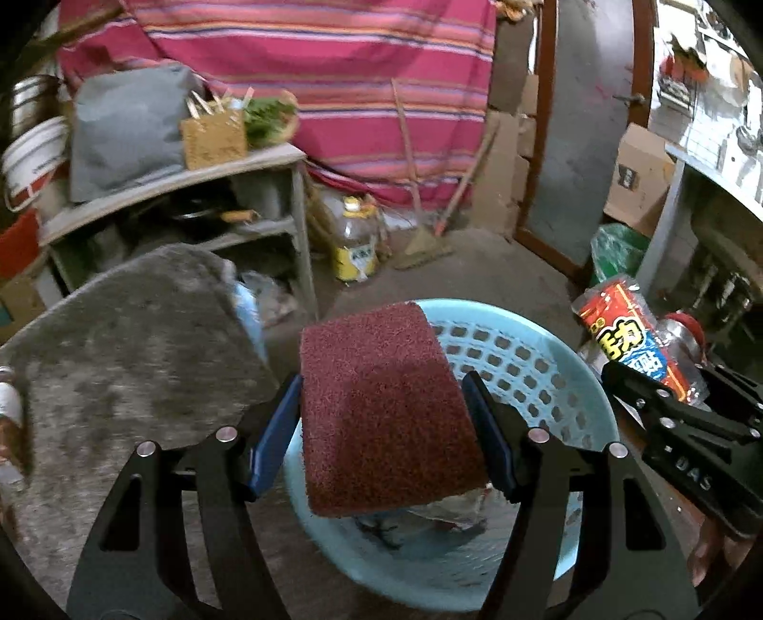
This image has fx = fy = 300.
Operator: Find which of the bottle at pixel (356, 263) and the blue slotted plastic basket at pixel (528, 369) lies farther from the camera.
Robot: The bottle lies farther out.
